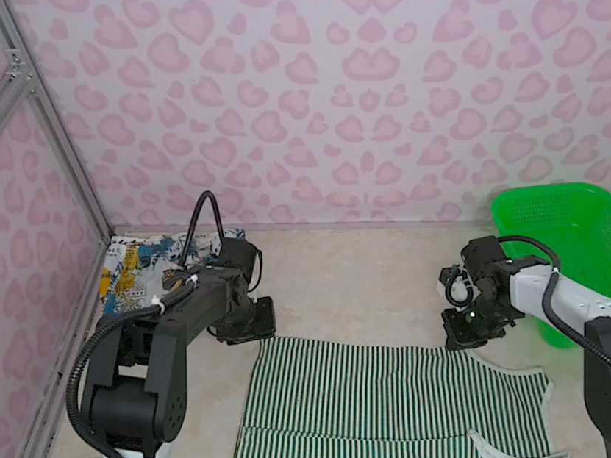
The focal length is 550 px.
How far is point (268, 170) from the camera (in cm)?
115.4
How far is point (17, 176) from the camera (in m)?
0.964
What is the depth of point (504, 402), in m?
0.949
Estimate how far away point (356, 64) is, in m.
0.981
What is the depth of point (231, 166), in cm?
114.5
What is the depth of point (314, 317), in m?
1.080
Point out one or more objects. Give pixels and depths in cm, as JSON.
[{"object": "green white striped garment", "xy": [418, 420], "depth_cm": 93.4}, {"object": "green plastic basket", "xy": [583, 223], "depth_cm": 120.8}]
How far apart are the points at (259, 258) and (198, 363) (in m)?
0.256
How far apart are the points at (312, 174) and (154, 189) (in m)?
0.343
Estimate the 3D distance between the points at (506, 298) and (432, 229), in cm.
47.9
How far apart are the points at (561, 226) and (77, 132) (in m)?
1.021
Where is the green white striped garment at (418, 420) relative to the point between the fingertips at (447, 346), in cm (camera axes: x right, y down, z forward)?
-6.4, 11.6, -7.7
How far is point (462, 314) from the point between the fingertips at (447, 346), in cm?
11.1
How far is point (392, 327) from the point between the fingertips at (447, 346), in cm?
11.3
